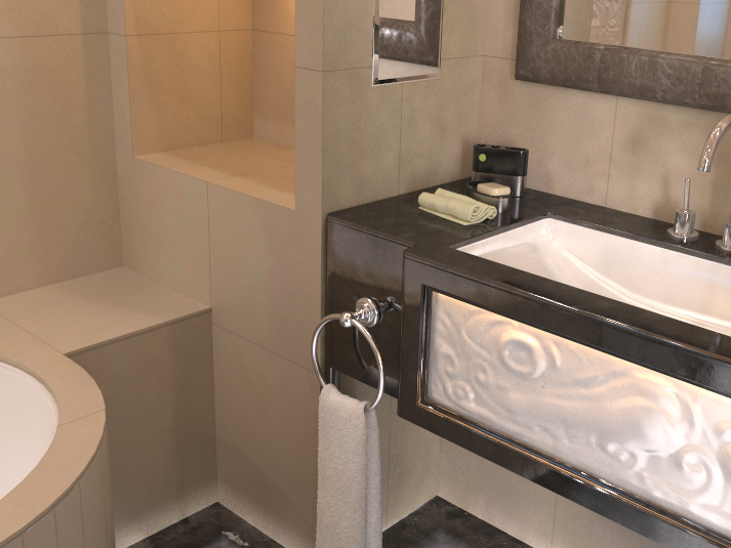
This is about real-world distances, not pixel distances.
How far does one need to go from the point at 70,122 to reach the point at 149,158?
20 centimetres

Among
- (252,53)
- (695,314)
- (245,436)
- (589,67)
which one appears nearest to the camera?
(695,314)

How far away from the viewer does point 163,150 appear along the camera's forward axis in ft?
7.64

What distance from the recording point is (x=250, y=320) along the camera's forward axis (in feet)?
6.82

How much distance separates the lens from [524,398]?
5.01 ft

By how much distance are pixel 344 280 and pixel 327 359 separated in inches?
7.7

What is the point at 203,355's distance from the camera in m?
2.20

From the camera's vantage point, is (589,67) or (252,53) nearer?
(589,67)

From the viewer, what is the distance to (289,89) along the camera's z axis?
237 centimetres

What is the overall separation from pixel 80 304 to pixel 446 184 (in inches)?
35.4

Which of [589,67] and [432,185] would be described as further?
[432,185]

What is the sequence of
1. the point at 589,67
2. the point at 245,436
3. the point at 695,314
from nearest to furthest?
the point at 695,314, the point at 589,67, the point at 245,436

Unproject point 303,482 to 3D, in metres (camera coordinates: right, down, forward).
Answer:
(-0.14, 0.47, 2.08)

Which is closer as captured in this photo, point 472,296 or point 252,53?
point 472,296

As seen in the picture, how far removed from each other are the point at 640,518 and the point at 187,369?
3.81 feet

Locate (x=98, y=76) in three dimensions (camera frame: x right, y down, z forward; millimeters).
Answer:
(-645, -480, 2233)

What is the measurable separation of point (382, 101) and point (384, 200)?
0.68ft

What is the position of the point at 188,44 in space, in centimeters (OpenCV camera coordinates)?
(-44, -58, 230)

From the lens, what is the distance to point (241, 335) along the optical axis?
2120mm

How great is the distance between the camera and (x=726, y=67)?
163 centimetres

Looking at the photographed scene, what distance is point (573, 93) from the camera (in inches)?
75.2

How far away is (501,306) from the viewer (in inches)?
58.5

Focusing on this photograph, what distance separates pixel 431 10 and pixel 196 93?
745 mm
